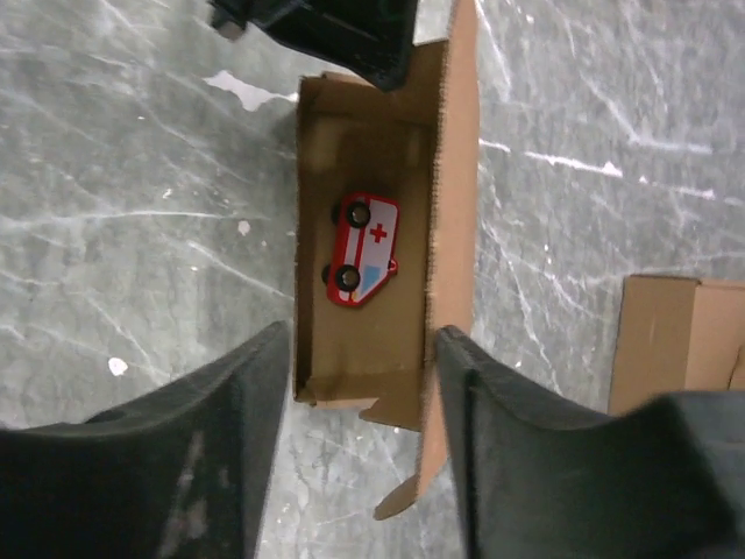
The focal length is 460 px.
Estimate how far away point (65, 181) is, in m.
0.246
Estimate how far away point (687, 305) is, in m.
0.334
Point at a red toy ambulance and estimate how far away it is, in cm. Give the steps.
Location: (366, 218)
Edges: (354, 306), (373, 195)
Size in the image = √((373 − 354)² + (306 − 195)²) = 113 px
Actual size ≈ 7.0 cm
Distance from the camera = focal length × actual size ÷ size in the image = 460 × 7.0 ÷ 113 = 28.5 cm
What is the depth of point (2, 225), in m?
0.238
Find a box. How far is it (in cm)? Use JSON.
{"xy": [402, 146], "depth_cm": 30.3}
